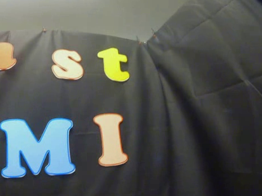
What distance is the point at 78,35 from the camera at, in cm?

About 112.3 centimeters.

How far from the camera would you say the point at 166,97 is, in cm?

About 112.1 centimeters.

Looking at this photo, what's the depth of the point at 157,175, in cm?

About 92.2 centimeters.

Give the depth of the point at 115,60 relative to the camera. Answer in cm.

About 115.0 centimeters.

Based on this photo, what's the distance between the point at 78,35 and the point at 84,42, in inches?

About 2.9 inches.

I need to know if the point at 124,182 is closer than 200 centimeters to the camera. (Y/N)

Y.

